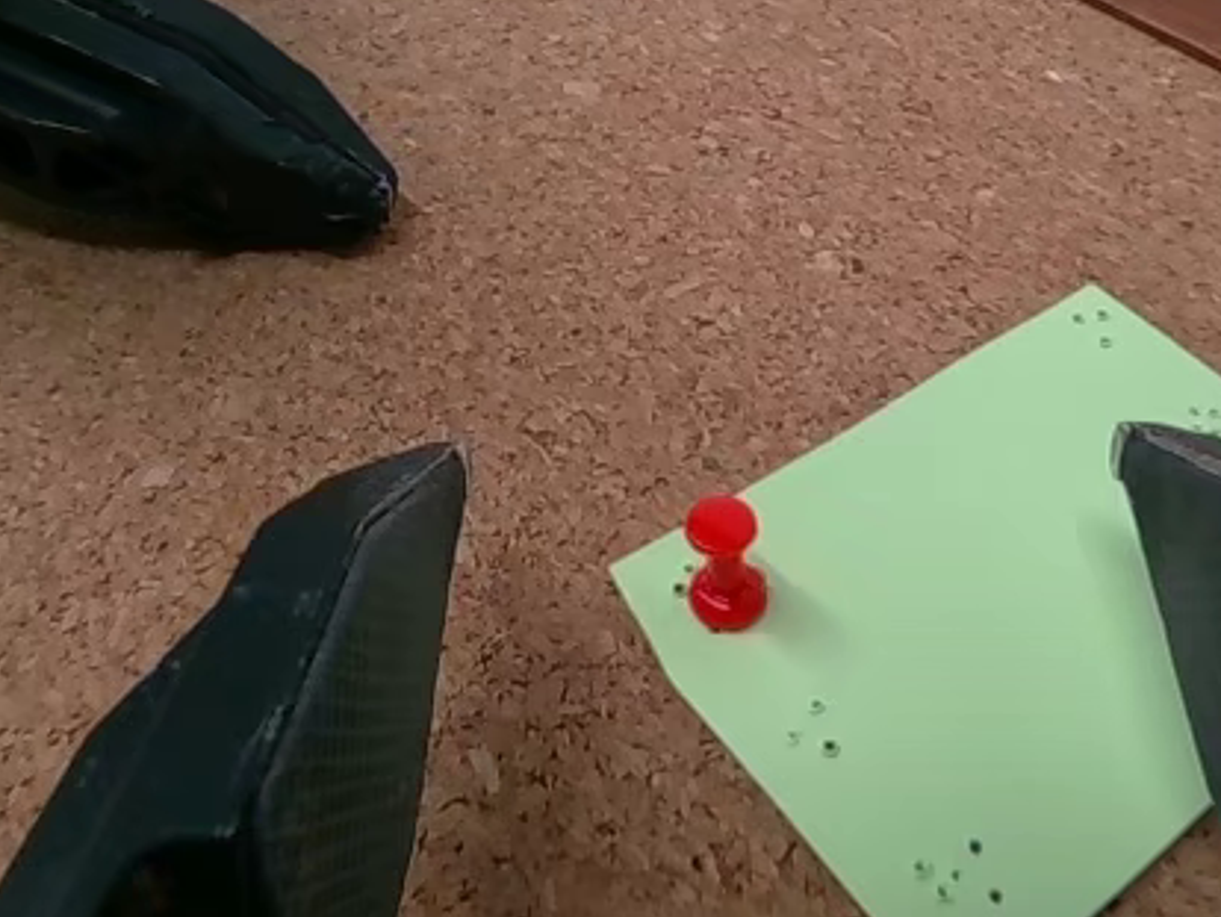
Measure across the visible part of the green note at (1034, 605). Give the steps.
Physical size ≈ 5.2 cm
Opposite edges: (873, 413), (1204, 809)
Apparent size = sqrt((1204 - 873)^2 + (809 - 413)^2) = 516 px
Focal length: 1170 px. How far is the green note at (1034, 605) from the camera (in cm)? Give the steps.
Distance from the camera = focal length * physical size / apparent size = 1170 * 5.2 / 516 = 11.8 cm
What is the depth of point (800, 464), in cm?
13.1
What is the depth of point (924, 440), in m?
0.13
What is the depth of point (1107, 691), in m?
0.11
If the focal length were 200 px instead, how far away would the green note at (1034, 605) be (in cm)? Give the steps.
Distance from the camera = focal length * physical size / apparent size = 200 * 5.2 / 516 = 2.0 cm
